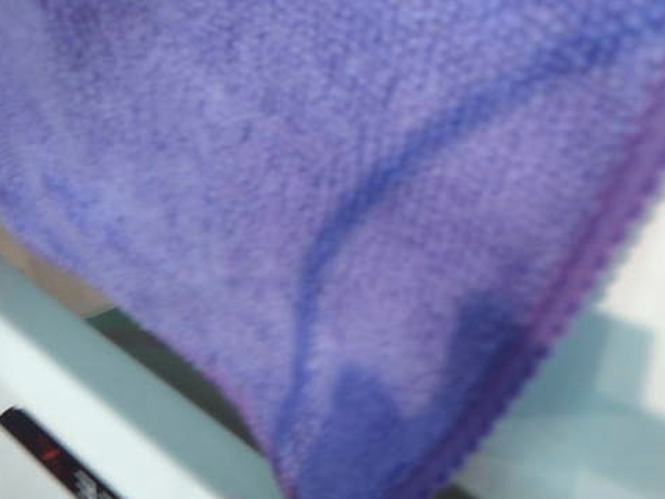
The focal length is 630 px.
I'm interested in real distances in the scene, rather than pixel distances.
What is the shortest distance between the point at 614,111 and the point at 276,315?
0.069 m

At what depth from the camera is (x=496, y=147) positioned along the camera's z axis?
0.245ft

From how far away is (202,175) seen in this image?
11.0 cm

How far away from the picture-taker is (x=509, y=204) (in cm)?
7.6

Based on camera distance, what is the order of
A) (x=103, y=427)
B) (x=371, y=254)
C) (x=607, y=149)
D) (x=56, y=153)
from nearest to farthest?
(x=607, y=149) < (x=371, y=254) < (x=56, y=153) < (x=103, y=427)

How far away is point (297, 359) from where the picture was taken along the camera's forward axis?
11.5 cm

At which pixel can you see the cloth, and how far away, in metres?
[273, 142], 0.097 metres

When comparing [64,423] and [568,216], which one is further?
[64,423]

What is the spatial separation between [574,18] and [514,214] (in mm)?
23

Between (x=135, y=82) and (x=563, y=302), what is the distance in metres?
0.081

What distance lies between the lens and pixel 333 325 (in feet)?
0.347

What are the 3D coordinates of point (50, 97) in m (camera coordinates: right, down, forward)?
(-0.056, -0.030, 0.131)

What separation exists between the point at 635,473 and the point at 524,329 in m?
0.026

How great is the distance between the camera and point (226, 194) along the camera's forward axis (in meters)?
0.108

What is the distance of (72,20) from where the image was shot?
11.1cm

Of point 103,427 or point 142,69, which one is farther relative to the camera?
point 103,427

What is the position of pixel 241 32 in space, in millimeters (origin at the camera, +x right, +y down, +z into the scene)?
(-13, -31, 93)

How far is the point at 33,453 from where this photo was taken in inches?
9.93
